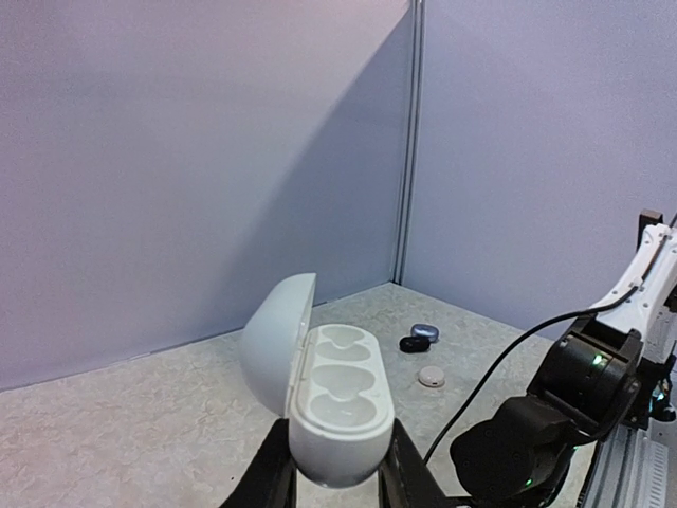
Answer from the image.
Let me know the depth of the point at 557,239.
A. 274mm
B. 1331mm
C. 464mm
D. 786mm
D. 786mm

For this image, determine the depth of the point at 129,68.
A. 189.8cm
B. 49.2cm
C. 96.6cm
B. 49.2cm

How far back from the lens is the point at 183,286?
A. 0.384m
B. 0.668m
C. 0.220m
B. 0.668m

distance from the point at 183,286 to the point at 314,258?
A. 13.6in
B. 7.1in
A. 13.6in

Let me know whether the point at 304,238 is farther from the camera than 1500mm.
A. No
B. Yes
A. No

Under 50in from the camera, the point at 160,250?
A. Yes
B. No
A. Yes

